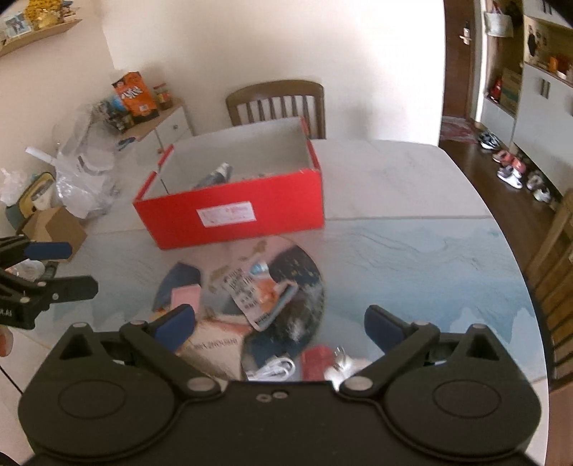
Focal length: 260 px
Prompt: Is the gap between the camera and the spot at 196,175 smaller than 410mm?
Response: Nope

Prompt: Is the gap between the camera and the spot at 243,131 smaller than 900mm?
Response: Yep

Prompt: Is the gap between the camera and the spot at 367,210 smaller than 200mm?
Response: Nope

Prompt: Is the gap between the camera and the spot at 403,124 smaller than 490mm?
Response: Nope

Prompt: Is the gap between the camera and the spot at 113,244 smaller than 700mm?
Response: Yep

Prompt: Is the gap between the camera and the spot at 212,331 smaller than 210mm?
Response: Nope

